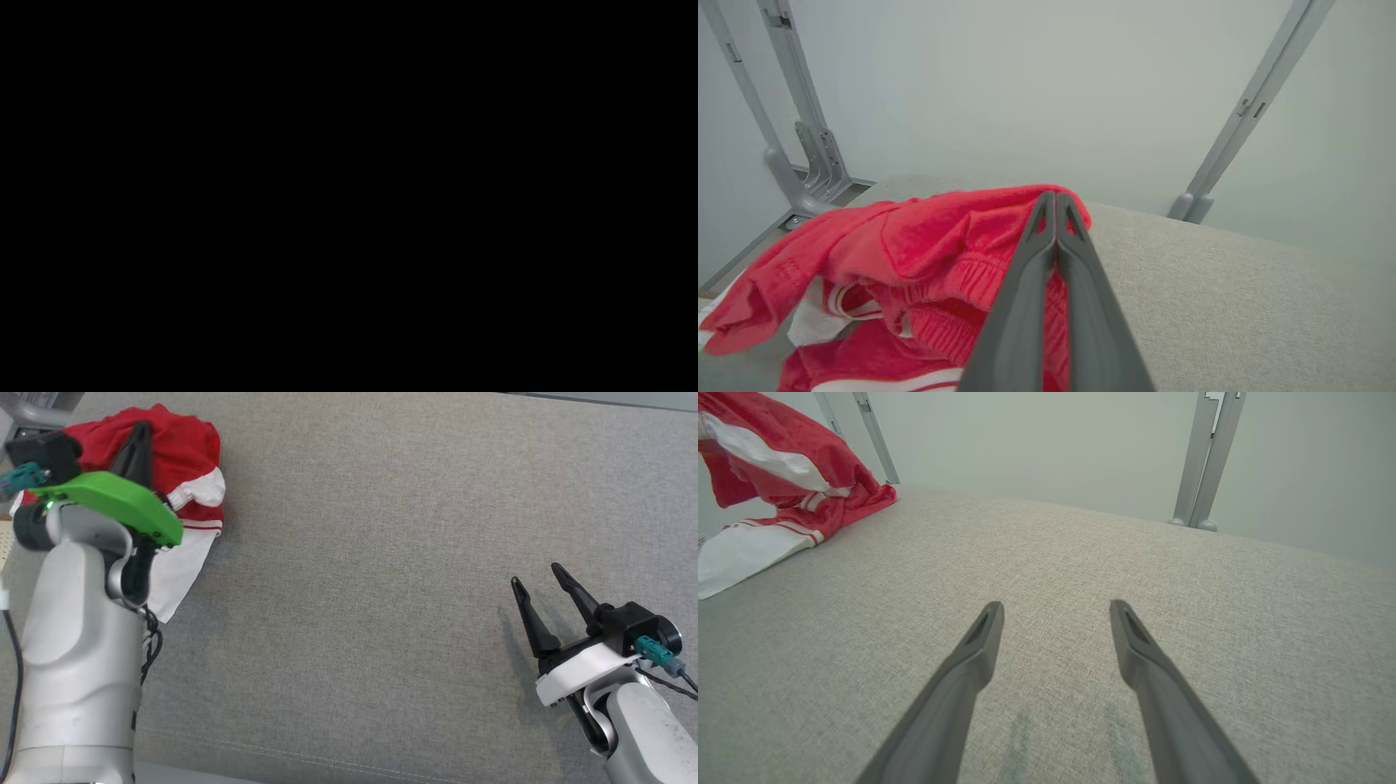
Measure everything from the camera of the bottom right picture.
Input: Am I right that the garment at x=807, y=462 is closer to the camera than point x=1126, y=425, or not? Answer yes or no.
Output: yes
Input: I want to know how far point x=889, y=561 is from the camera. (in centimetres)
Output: About 26.6 cm.
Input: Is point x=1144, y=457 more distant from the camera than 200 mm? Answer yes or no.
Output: yes
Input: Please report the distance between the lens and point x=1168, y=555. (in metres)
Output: It's roughly 0.239 m from the lens.
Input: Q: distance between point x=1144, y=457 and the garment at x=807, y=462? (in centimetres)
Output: Best guess: 51.6 cm.
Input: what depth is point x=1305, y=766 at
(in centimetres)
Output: 11.1 cm.
